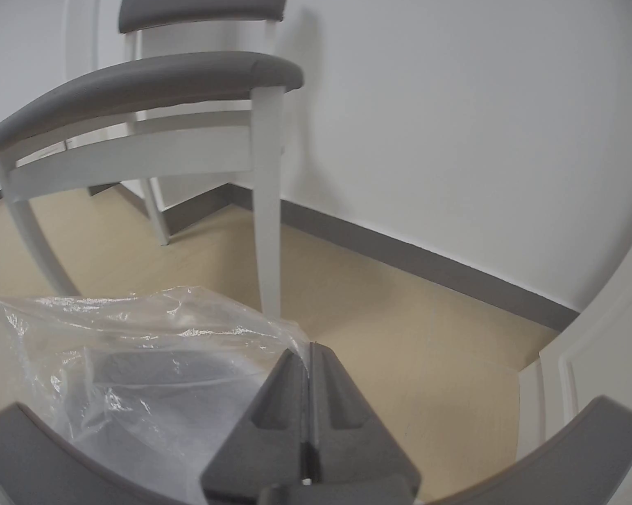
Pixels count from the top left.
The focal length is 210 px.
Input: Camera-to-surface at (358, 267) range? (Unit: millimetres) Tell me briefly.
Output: The depth is 601 millimetres.
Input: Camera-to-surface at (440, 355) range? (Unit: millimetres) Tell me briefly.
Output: The depth is 403 millimetres.
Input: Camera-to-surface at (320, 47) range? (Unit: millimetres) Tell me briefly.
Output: The depth is 375 millimetres.
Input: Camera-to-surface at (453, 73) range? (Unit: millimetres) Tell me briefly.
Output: The depth is 298 millimetres.
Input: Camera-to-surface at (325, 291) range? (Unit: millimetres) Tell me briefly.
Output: The depth is 524 millimetres.
